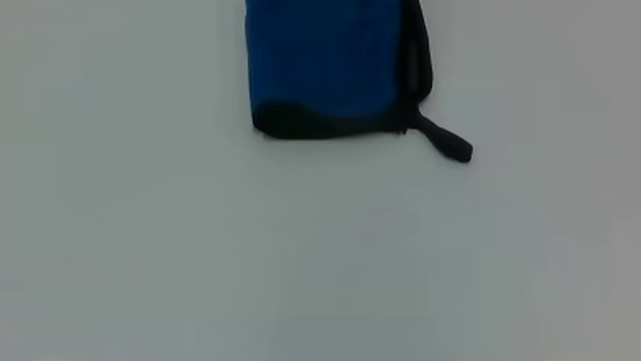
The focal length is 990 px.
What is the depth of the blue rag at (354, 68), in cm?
59.0
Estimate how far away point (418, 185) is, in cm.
56.4
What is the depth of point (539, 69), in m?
0.607
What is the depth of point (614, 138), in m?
0.579
